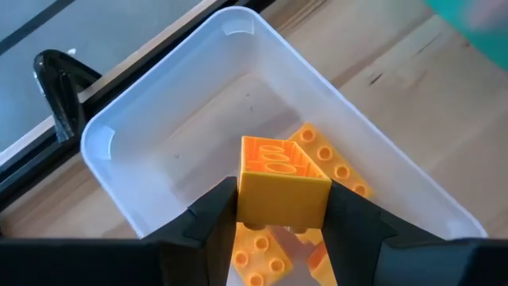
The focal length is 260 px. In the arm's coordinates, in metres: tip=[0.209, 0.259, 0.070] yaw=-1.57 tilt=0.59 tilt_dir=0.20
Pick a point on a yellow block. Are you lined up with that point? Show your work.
Yellow block: pixel (283, 184)
Going straight down, the gripper lands at: (279, 190)
Gap right in the picture ≈ 0.003 m
Gap up in the picture ≈ 0.001 m
Picture right, in the arm's axes = (cos(yaw), sin(yaw)) = (cos(-1.57), sin(-1.57)) = (0.001, -1.000)
Picture up, in the arm's axes = (-sin(yaw), cos(yaw)) = (1.000, 0.001)
Move = gap right · picture right + gap up · picture up = 0.003 · (0.001, -1.000) + 0.001 · (1.000, 0.001) = (0.001, -0.003) m
Goal = tip + move = (0.209, 0.259) + (0.001, -0.003) = (0.210, 0.256) m
Length of the move = √(0.001² + (-0.003)²) = 0.003 m
Lined up (within 0.02 m)? 0.003 < 0.02, so yes
